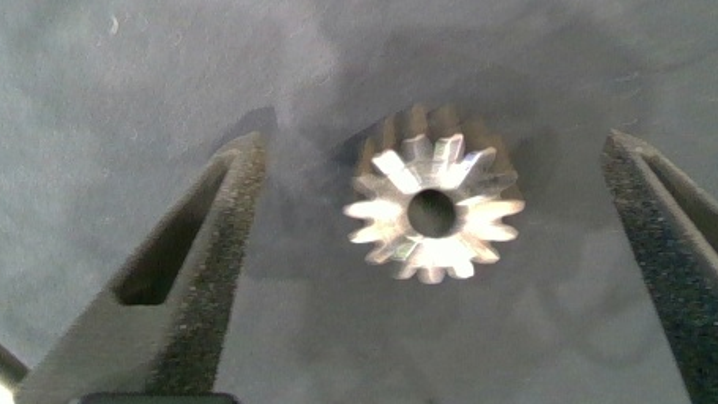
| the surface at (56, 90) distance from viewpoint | 145 millimeters |
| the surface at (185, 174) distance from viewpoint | 155 millimeters |
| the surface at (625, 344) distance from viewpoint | 174 millimeters |
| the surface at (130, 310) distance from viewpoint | 78 millimeters |
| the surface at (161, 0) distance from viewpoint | 131 millimeters |
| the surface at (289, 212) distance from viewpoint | 158 millimeters |
